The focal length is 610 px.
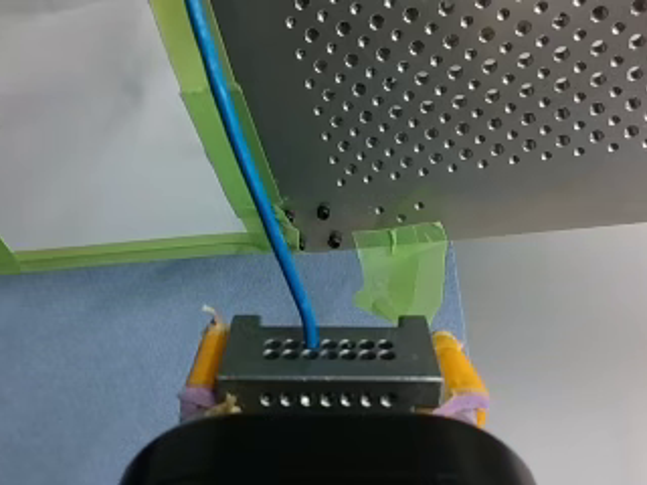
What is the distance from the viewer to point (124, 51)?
403 millimetres

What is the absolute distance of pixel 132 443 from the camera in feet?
2.289

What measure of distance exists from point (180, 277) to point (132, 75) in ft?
0.879

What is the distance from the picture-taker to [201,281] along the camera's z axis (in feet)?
2.087

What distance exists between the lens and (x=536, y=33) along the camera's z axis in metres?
0.352

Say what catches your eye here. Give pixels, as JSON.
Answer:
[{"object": "connector", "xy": [330, 364]}, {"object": "blue cable", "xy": [292, 283]}]

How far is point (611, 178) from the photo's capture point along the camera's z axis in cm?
41.0

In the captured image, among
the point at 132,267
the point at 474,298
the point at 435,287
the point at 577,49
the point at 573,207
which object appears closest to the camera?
the point at 577,49

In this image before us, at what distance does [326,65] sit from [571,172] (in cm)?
17.8

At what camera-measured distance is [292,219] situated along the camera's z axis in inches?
18.83

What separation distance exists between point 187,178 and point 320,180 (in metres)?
0.105

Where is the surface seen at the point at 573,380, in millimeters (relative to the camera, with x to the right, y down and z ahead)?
(288, 160, 702)

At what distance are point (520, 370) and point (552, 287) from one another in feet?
0.355

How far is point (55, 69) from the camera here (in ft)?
1.404

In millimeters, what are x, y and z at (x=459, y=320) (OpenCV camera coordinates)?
(139, 79, 619)

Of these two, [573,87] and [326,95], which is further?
[326,95]

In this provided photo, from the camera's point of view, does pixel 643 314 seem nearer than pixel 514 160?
No

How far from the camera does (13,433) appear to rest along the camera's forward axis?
0.703 metres
